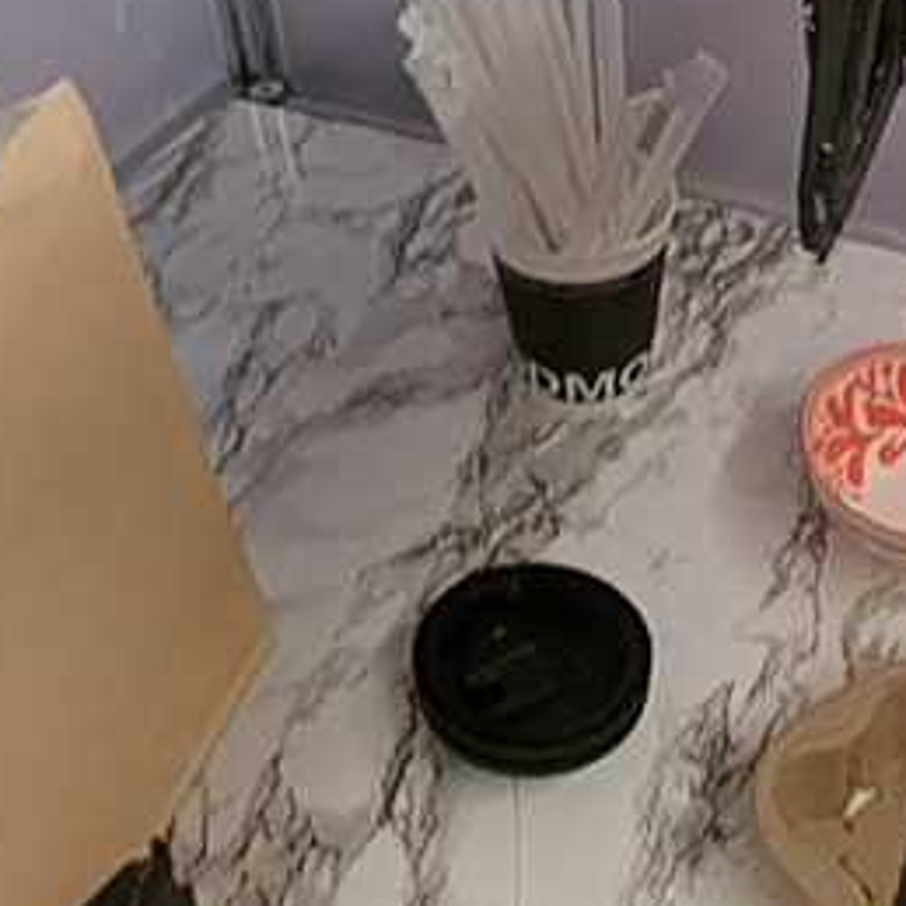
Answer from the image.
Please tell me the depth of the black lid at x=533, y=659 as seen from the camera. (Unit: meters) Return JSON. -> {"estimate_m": 0.444}
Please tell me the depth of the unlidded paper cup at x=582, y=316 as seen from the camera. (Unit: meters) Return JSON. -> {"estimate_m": 0.516}
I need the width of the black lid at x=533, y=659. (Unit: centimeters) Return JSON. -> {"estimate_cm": 8.7}
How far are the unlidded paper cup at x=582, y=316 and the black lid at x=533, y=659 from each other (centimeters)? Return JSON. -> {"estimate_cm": 15.2}
